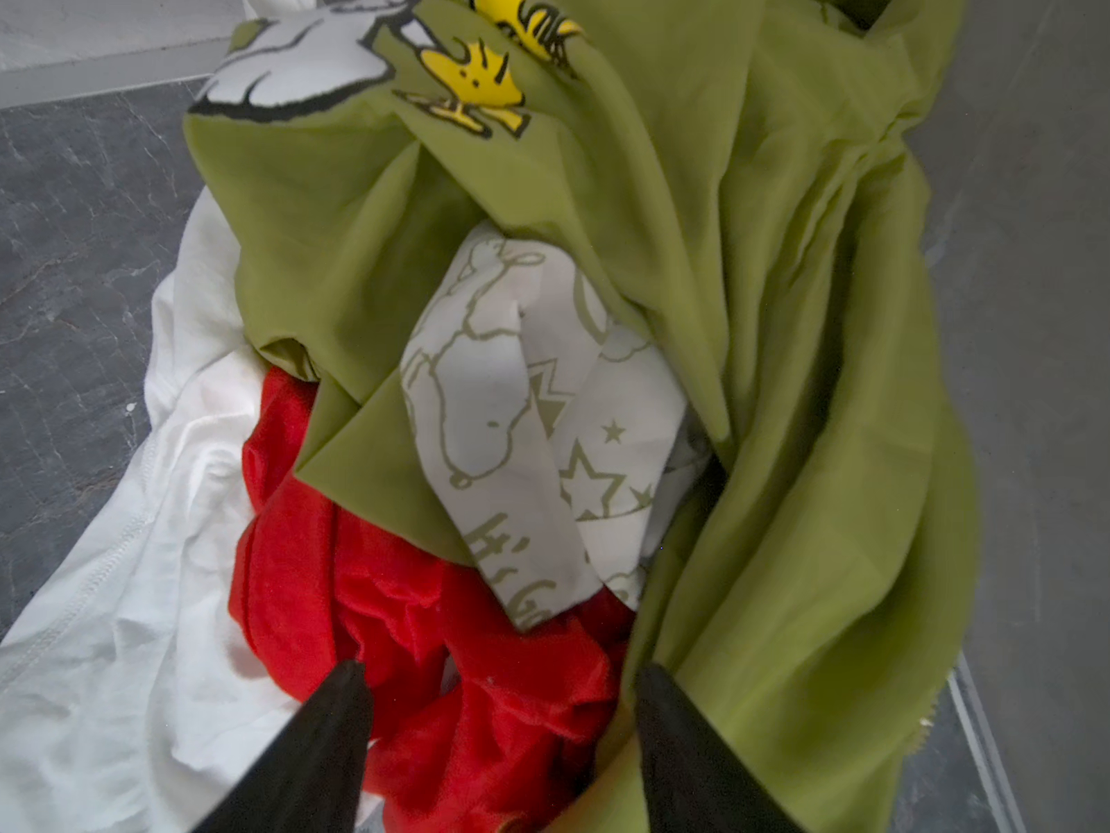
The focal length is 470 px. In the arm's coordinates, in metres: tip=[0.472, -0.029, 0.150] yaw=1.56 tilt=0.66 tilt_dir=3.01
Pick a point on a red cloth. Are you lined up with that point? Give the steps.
Red cloth: at (482, 753)
Spot straight below the gripper: (488, 645)
Gap right in the image: about -0.001 m
Gap up in the image: about -0.031 m
Image right, in the arm's axes = (cos(yaw), sin(yaw)) = (cos(1.56), sin(1.56)) = (0.011, 1.000)
Image up, in the arm's axes = (-sin(yaw), cos(yaw)) = (-1.000, 0.011)
Move = gap right * image right + gap up * image up = -0.001 * (0.011, 1.000) + (-0.031) * (-1.000, 0.011) = (0.031, -0.001) m
Goal = tip + move = (0.472, -0.029) + (0.031, -0.001) = (0.503, -0.030) m
Length of the move = sqrt(0.031^2 + (-0.001)^2) = 0.031 m
Lined up (within 0.02 m)? 0.031 >= 0.02, so no
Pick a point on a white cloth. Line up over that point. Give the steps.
White cloth: at (579, 421)
Spot straight below the gripper: (488, 645)
Gap right in the image: about 0.026 m
Gap up in the image: about 0.055 m
Image right, in the arm's axes = (cos(yaw), sin(yaw)) = (cos(1.56), sin(1.56)) = (0.011, 1.000)
Image up, in the arm's axes = (-sin(yaw), cos(yaw)) = (-1.000, 0.011)
Move = gap right * image right + gap up * image up = 0.026 * (0.011, 1.000) + 0.055 * (-1.000, 0.011) = (-0.055, 0.027) m
Goal = tip + move = (0.472, -0.029) + (-0.055, 0.027) = (0.417, -0.002) m
Length of the move = sqrt((-0.055)^2 + 0.027^2) = 0.061 m
Lined up to begin with (within 0.02 m)? 0.061 >= 0.02, so no
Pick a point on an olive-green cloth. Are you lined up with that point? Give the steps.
Olive-green cloth: at (699, 151)
Spot straight below the gripper: (488, 645)
Gap right in the image: about 0.056 m
Gap up in the image: about 0.122 m
Image right, in the arm's axes = (cos(yaw), sin(yaw)) = (cos(1.56), sin(1.56)) = (0.011, 1.000)
Image up, in the arm's axes = (-sin(yaw), cos(yaw)) = (-1.000, 0.011)
Move = gap right * image right + gap up * image up = 0.056 * (0.011, 1.000) + 0.122 * (-1.000, 0.011) = (-0.121, 0.057) m
Goal = tip + move = (0.472, -0.029) + (-0.121, 0.057) = (0.351, 0.028) m
Length of the move = sqrt((-0.121)^2 + 0.057^2) = 0.134 m
Lined up (within 0.02 m)? 0.134 >= 0.02, so no
